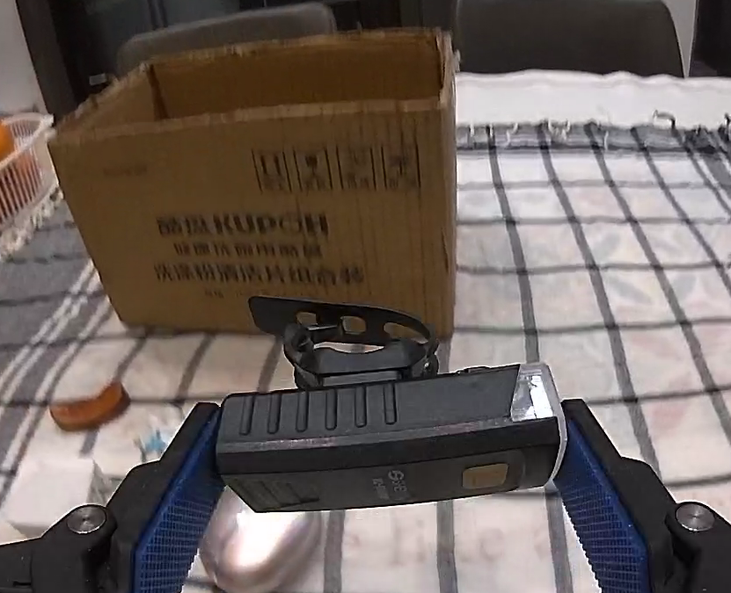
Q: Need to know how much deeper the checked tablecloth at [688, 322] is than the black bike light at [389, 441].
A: 21 centimeters.
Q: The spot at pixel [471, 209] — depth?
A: About 43 centimeters from the camera.
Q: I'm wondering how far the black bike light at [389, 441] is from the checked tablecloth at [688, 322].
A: 29 centimeters or so.
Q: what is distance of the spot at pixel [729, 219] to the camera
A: Roughly 38 centimeters from the viewpoint.
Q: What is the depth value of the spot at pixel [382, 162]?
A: Roughly 25 centimeters from the viewpoint.
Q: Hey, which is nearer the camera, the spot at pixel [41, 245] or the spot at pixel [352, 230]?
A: The spot at pixel [352, 230] is the nearer one.
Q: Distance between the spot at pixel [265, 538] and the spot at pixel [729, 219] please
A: Roughly 43 centimeters in a straight line.
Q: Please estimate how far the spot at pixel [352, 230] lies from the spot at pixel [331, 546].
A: Best guess: 16 centimeters.
